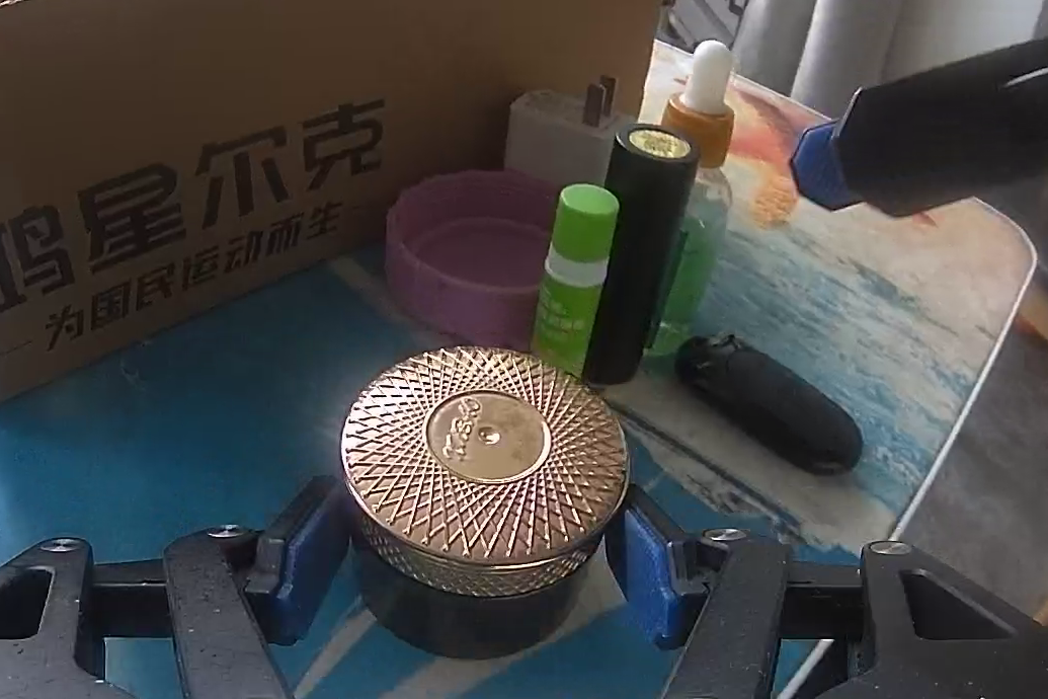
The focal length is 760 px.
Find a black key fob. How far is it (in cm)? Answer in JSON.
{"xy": [741, 382], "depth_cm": 22.5}
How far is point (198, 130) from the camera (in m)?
0.200
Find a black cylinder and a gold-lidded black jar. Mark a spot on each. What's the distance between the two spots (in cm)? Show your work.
Black cylinder: at (652, 163), depth ≈ 18.6 cm
Gold-lidded black jar: at (483, 460), depth ≈ 12.0 cm
Offset in the image plane ≈ 7.5 cm
Depth offset = 18.6 − 12.0 = 6.6 cm
Straight-line distance = √(offset in the image plane² + depth offset²) = √(7.5² + 6.6²) = 10.0 cm
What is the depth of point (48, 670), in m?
0.060
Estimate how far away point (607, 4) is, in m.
0.284
